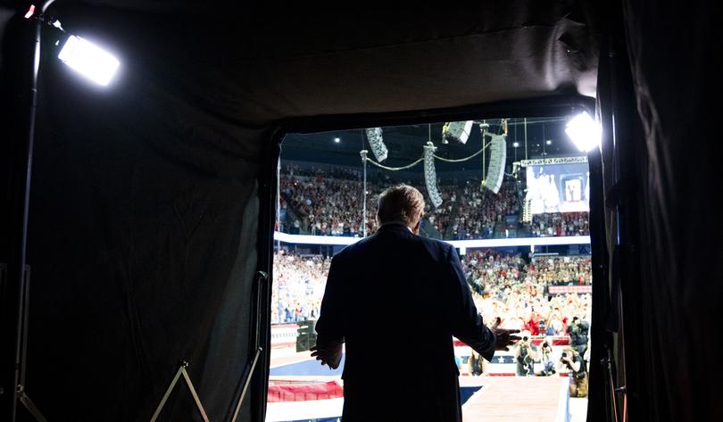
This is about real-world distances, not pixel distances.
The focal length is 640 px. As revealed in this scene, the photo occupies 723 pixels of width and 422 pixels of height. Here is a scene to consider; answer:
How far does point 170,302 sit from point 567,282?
2125 cm

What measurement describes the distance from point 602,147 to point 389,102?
3.88 feet

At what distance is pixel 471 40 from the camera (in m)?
2.51

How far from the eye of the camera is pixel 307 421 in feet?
24.5

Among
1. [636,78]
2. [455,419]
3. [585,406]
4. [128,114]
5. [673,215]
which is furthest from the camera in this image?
[585,406]

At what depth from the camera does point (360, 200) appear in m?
26.1

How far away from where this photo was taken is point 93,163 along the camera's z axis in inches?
96.7

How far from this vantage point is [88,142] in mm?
2426

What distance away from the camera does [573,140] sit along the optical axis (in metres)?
3.29

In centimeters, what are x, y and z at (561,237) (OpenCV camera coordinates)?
(719, 96, 2303)

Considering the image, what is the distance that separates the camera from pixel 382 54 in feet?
8.79

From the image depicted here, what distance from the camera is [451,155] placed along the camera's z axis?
28.9 metres

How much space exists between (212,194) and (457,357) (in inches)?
376

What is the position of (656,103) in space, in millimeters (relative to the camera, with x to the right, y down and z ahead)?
(557, -204, 1212)

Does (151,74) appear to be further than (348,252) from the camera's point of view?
Yes

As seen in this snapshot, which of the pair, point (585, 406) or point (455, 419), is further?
point (585, 406)

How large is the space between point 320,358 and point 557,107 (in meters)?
1.85

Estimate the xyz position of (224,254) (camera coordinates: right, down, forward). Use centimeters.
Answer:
(-72, 23, 335)

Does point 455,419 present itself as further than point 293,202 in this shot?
No

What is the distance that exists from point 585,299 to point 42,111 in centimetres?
1822

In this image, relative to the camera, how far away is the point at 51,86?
88.0 inches

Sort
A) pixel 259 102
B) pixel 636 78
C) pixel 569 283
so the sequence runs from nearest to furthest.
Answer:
pixel 636 78, pixel 259 102, pixel 569 283

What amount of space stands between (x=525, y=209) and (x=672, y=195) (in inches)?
801
